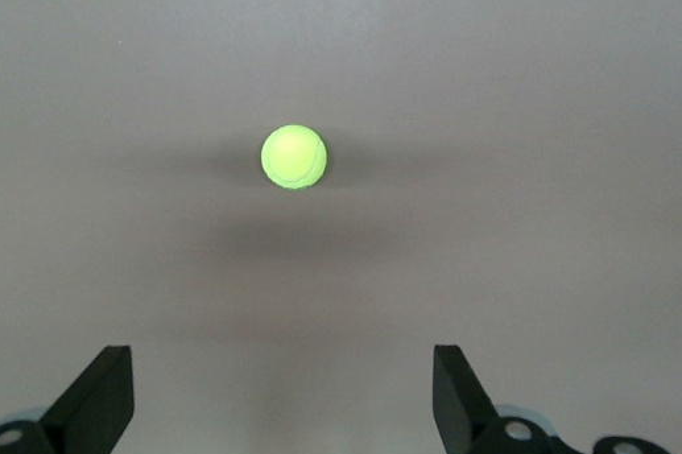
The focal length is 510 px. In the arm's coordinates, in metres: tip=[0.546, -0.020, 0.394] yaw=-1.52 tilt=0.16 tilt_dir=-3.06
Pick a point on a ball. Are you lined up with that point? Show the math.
Ball: at (293, 156)
Where the gripper would land: (303, 144)
Offset right in the image ≈ -0.009 m
Offset up in the image ≈ -0.010 m
Image right, in the arm's axes = (cos(yaw), sin(yaw)) = (cos(-1.52), sin(-1.52)) = (0.051, -0.999)
Image up, in the arm's axes = (-sin(yaw), cos(yaw)) = (0.999, 0.051)
Move = offset right · image right + offset up · image up = -0.009 · (0.051, -0.999) + (-0.010) · (0.999, 0.051) = (-0.010, 0.008) m
New position = tip + move = (0.546, -0.020) + (-0.010, 0.008) = (0.536, -0.012) m
Length of the move = √((-0.010)² + 0.008²) = 0.013 m
Lined up (within 0.02 m)? 0.013 < 0.02, so yes
